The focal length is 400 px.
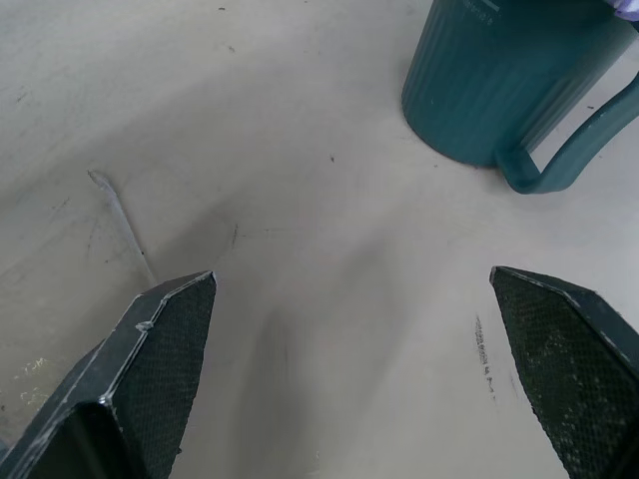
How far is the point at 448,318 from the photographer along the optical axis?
0.136 meters

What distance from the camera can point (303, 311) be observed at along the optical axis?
12.9cm

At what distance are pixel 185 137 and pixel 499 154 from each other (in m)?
0.137

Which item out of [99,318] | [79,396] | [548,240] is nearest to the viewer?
[79,396]

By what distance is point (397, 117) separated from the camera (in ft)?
0.623

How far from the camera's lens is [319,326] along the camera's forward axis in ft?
0.416

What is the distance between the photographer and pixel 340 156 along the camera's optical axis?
0.553 feet

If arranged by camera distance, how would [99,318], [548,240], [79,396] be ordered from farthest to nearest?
[548,240] > [99,318] > [79,396]

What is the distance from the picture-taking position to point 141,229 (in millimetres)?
136

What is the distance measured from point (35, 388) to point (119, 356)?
6.8cm

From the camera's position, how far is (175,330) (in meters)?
0.076

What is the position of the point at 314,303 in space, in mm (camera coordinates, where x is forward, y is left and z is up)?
(131, 0, -21)

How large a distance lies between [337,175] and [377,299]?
0.056 metres

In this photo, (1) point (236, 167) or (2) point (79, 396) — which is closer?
(2) point (79, 396)

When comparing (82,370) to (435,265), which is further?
(435,265)

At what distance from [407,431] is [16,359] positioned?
0.374 feet

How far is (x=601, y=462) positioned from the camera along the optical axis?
6.3cm

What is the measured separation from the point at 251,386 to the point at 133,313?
5.4 centimetres

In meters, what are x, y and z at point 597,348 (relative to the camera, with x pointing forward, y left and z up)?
(0.065, -0.047, -0.018)

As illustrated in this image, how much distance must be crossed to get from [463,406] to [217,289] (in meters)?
0.085

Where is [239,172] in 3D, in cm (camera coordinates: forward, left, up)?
(15.4, 2.9, 2.6)

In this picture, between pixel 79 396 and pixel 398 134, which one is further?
pixel 398 134

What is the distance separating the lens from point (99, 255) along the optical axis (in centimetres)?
12.9
